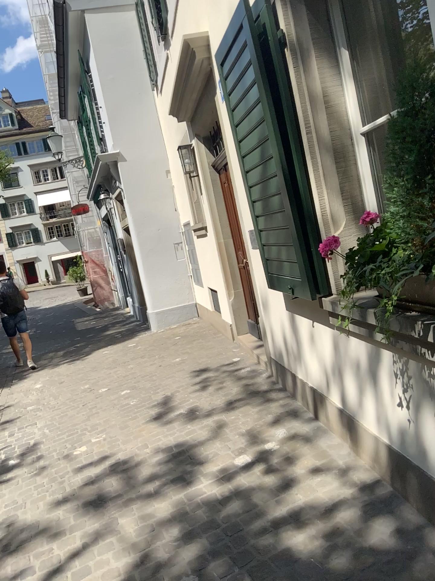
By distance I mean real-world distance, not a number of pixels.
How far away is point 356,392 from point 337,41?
171 centimetres

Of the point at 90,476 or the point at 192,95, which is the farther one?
the point at 192,95

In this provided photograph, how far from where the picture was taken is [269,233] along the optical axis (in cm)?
286

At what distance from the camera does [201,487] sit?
2.65 m

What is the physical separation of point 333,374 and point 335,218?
913mm

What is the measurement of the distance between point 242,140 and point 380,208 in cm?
96

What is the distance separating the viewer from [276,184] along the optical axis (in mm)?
2535

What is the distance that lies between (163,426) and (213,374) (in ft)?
3.42

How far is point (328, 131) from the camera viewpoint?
2.31m

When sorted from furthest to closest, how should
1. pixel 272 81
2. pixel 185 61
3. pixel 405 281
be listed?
pixel 185 61, pixel 272 81, pixel 405 281

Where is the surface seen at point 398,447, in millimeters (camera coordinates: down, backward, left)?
(677, -2074, -773)

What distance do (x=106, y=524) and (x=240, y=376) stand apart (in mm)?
2017

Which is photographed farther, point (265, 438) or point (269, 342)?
point (269, 342)

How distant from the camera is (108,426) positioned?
3.92m

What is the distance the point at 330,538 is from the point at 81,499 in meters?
1.56

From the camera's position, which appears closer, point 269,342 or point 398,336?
point 398,336

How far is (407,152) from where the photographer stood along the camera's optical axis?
5.22ft

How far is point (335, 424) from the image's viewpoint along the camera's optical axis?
2777mm

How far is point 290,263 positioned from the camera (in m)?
2.66

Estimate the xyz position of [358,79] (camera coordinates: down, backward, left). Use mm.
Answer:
(-994, -2303, -664)

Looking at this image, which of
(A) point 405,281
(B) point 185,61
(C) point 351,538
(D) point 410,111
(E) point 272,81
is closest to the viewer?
(D) point 410,111

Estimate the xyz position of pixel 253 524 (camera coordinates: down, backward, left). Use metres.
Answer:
(1.08, -2.21, -0.16)

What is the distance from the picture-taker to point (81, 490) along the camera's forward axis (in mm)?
2975
